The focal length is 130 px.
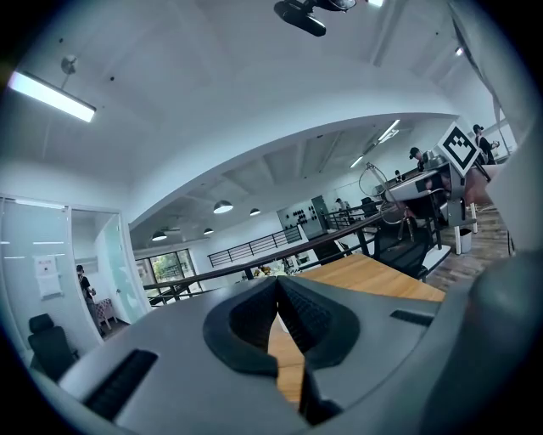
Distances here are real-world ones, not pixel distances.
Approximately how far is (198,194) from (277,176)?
371.1 cm

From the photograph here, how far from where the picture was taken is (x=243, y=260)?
7658mm

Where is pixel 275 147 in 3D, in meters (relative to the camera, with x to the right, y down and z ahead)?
(0.032, -0.822, 1.452)

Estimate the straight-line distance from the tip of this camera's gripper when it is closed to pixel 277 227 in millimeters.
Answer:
7604

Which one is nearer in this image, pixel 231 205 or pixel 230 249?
pixel 231 205

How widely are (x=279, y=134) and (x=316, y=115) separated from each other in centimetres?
53.8

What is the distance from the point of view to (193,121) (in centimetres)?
154.9

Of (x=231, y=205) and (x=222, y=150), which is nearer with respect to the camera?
(x=222, y=150)

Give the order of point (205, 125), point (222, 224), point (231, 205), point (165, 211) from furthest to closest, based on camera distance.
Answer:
point (222, 224) → point (165, 211) → point (231, 205) → point (205, 125)

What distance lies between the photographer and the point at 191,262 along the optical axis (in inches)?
257.05

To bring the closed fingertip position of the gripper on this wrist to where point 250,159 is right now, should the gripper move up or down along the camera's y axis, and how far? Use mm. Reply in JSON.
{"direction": "up", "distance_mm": 758}

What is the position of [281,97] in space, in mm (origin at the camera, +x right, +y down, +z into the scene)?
(115, -1590, 1366)

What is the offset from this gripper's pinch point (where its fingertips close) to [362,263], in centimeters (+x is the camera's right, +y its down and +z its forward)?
(69.7, 33.1, 73.7)

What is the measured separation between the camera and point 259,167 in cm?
481.8

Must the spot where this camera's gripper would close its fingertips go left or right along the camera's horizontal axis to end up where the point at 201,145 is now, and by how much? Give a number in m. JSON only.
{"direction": "left", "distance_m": 0.976}

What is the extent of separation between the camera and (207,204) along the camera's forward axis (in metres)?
5.75

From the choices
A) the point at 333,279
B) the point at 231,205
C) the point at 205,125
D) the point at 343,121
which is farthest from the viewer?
the point at 231,205

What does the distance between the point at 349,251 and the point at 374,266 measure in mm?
489

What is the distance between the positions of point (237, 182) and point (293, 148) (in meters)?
2.66

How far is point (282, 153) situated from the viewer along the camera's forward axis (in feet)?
14.46

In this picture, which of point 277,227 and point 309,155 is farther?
point 277,227

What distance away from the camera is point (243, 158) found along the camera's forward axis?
146.3 centimetres

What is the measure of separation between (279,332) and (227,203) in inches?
120.79

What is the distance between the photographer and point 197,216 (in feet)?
20.51

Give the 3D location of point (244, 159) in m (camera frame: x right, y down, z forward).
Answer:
(-0.345, -0.687, 1.489)

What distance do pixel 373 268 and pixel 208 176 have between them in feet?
6.41

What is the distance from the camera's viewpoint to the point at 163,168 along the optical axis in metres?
1.58
